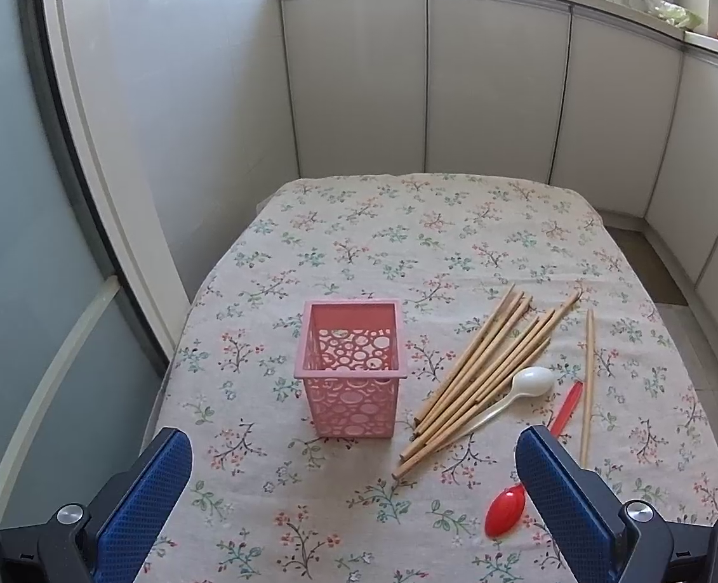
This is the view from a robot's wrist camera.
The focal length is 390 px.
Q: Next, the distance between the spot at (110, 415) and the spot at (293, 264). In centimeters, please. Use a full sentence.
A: The estimated distance from the spot at (293, 264) to the spot at (110, 415) is 30.6cm.
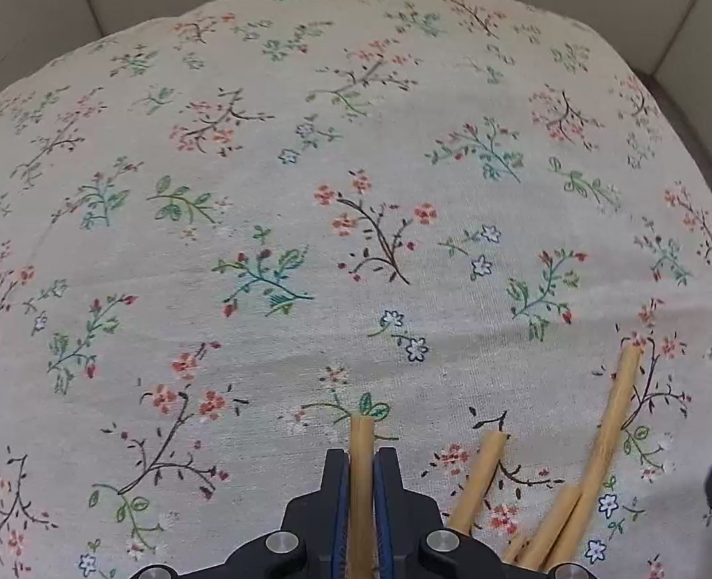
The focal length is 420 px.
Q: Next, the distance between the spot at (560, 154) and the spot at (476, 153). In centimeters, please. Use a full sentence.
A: The estimated distance from the spot at (476, 153) to the spot at (560, 154) is 5.1cm.
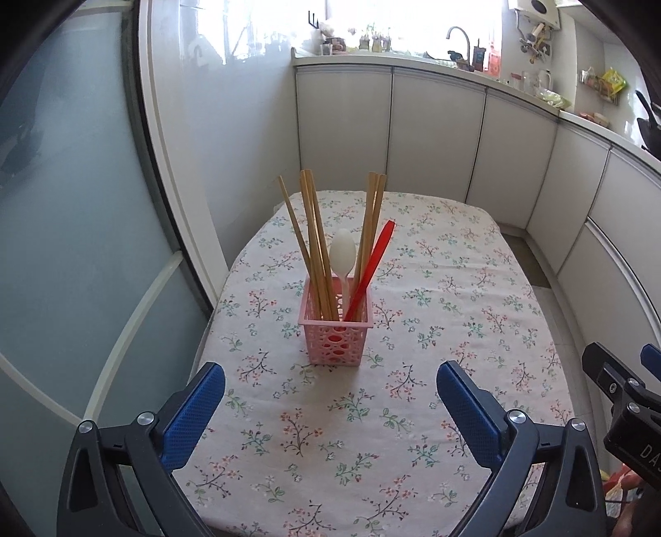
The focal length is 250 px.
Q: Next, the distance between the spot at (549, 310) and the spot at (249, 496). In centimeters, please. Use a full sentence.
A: The estimated distance from the spot at (249, 496) to the spot at (549, 310) is 115.9cm.
